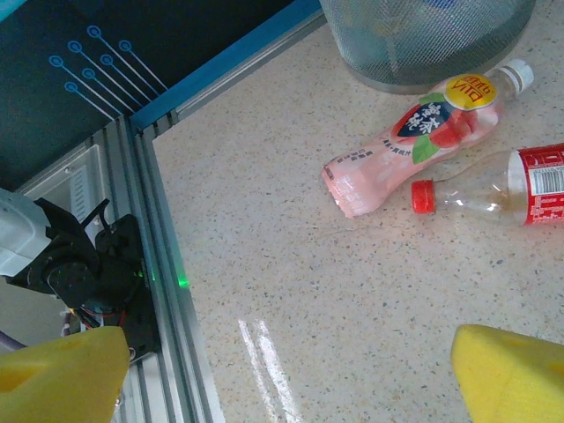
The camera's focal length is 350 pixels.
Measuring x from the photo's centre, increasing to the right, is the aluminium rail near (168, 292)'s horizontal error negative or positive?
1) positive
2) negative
2)
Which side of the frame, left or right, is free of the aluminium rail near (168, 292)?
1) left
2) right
2)
